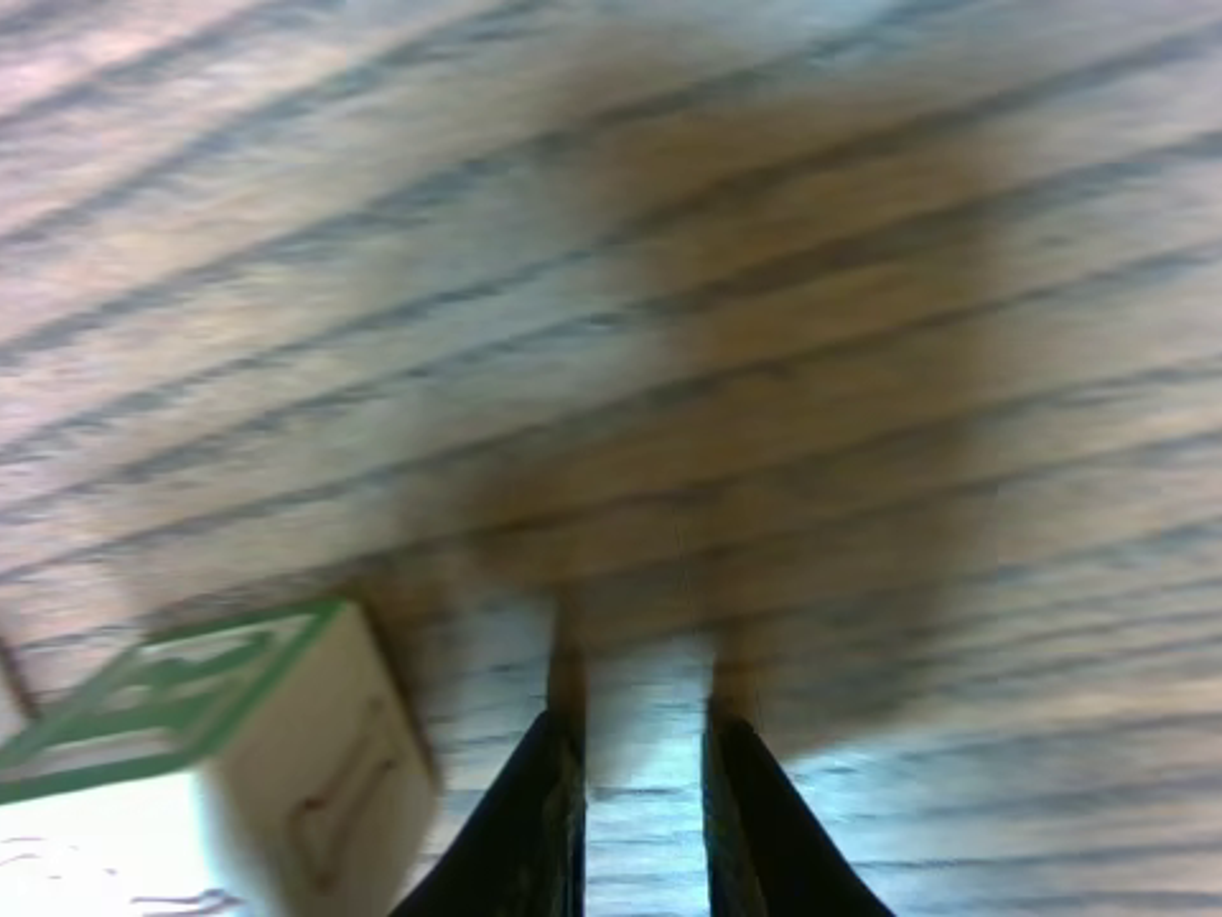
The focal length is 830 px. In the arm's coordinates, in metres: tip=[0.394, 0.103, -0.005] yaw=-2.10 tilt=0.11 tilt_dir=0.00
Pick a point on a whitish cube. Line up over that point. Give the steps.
Whitish cube: pixel (217, 788)
Spot straight below the gripper: (664, 745)
Error right in the image ≈ -0.036 m
Error up in the image ≈ 0.014 m (measured parallel to the ground, though from here the point appears below the landing spot)
Image right, in the arm's axes = (cos(yaw), sin(yaw)) = (cos(-2.10), sin(-2.10)) = (-0.505, -0.863)
Image up, in the arm's axes = (-sin(yaw), cos(yaw)) = (0.863, -0.505)
Move = error right · image right + error up · image up = -0.036 · (-0.505, -0.863) + 0.014 · (0.863, -0.505) = (0.030, 0.024) m
New position = tip + move = (0.394, 0.103) + (0.030, 0.024) = (0.424, 0.127) m
Distance to move = √(0.030² + 0.024²) = 0.038 m
Lined up before moving (within 0.02 m)? 0.038 ≥ 0.02, so no
